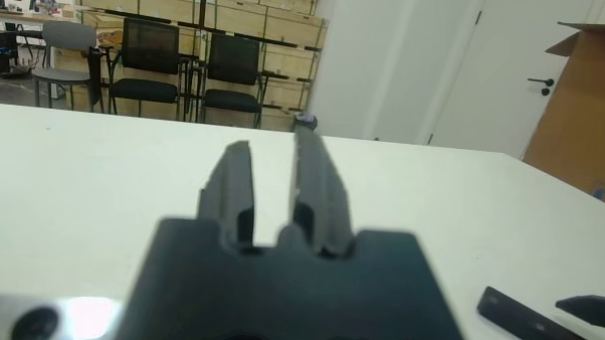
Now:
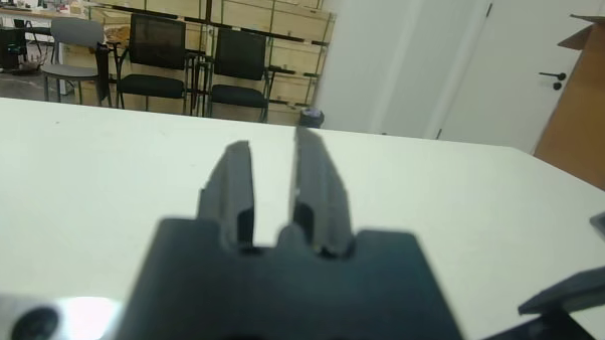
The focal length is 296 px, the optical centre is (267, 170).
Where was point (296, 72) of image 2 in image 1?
[290, 78]
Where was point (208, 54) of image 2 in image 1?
[201, 59]
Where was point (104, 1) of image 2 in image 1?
[96, 5]
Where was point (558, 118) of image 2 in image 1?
[546, 123]
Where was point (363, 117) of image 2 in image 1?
[356, 122]
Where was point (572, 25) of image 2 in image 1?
[559, 32]
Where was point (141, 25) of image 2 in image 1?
[134, 29]
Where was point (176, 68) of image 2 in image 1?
[169, 73]
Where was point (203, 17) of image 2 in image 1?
[197, 22]
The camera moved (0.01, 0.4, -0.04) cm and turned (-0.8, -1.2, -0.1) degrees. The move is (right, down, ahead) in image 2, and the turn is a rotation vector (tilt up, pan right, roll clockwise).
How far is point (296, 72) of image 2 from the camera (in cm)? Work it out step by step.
In image 1: (290, 78)
Lens distortion: small
Corrected for the turn = (290, 78) rotated by (0.8, 1.2, 0.1) degrees = (297, 73)
Disparity in x = 297 − 296 = 1 px, too small to triangulate
Depth by eye ≈ 257.3 cm
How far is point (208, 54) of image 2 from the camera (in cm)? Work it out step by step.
In image 1: (201, 59)
Lens distortion: small
Corrected for the turn = (201, 59) rotated by (0.8, 1.2, 0.1) degrees = (207, 55)
Disparity in x = 207 − 208 = -1 px, too small to triangulate
Depth by eye ≈ 242.0 cm
